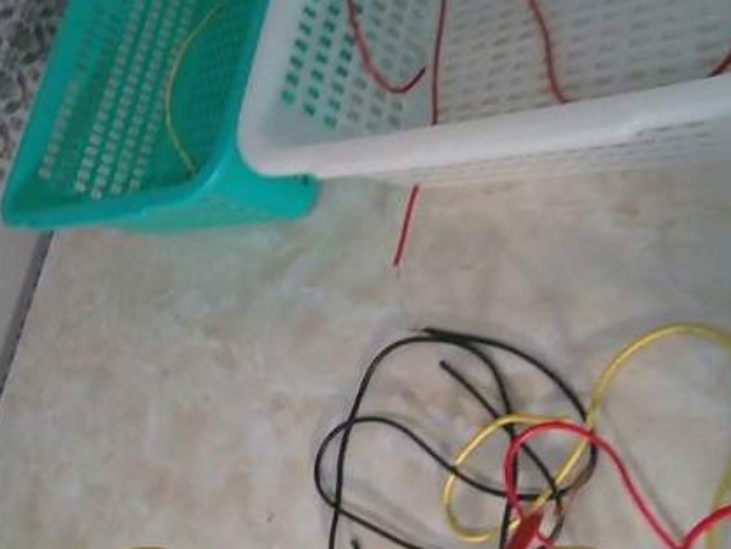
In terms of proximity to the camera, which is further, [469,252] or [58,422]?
[58,422]

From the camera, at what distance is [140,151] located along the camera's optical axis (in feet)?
1.918

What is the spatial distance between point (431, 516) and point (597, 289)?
135mm

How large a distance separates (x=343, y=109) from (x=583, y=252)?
15.3cm

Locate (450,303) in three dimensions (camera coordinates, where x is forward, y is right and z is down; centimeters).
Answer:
(37.0, 4.5, 1.6)

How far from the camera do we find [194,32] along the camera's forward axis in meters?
0.612

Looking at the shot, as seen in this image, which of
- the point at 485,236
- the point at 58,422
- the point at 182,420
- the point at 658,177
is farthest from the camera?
the point at 58,422

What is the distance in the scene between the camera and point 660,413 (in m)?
0.286

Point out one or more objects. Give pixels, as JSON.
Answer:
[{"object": "red wire", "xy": [439, 35]}]

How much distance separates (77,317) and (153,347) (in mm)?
125

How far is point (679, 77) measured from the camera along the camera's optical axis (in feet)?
1.077

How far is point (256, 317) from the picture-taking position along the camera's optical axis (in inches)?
18.10

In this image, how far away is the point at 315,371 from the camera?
1.345 feet

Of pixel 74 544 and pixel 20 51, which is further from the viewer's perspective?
pixel 20 51

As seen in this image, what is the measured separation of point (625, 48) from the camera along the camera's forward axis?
0.352m

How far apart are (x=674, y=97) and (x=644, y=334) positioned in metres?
0.119

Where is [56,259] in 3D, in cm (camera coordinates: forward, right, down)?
(66.4, -30.0, -1.4)

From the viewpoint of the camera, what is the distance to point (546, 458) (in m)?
0.308
